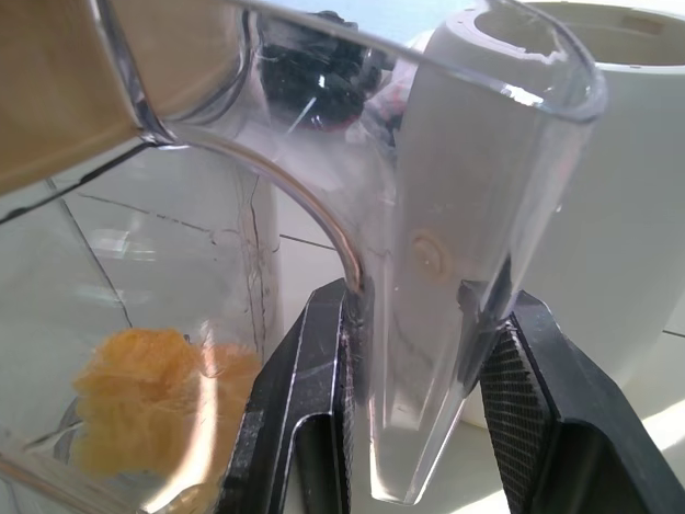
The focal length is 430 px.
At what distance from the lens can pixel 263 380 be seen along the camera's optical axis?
0.064m

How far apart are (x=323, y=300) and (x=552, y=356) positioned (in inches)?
1.48

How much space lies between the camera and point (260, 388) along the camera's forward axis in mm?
63

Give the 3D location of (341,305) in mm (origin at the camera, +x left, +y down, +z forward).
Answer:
(0, 9, 76)

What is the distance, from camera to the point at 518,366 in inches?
2.56

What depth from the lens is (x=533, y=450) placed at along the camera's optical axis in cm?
6.1

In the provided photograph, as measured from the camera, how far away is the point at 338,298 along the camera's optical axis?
0.254 ft

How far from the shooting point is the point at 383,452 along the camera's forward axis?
0.317 ft

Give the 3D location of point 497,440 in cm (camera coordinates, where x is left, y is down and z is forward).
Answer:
(-2.6, 3.1, 7.3)

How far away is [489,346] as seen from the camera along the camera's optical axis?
74 mm

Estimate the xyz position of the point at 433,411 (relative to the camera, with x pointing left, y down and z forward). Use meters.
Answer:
(-0.017, 0.030, 0.083)

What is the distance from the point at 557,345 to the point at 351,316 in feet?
0.111

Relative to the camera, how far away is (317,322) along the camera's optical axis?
0.072 meters

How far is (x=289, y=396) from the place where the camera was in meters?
0.061

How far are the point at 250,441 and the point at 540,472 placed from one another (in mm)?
41
